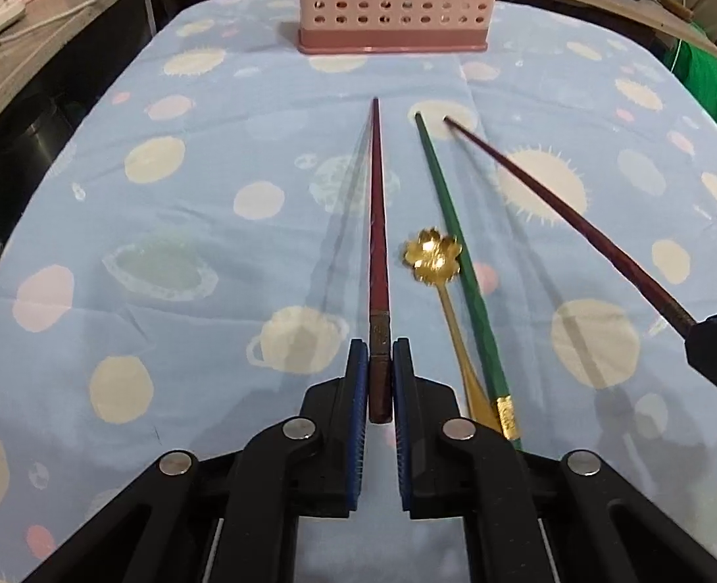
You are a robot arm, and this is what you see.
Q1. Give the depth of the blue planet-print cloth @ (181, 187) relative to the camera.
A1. approx. 0.226 meters

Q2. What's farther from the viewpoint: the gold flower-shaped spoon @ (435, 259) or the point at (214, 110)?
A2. the point at (214, 110)

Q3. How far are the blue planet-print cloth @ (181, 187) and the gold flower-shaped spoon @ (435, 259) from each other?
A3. approx. 0.157 meters

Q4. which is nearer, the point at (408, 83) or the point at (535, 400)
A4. the point at (535, 400)

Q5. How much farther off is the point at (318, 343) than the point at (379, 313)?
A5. approx. 0.039 meters

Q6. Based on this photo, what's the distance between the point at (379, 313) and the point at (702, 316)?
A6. approx. 0.211 meters

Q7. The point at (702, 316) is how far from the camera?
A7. approx. 0.185 meters

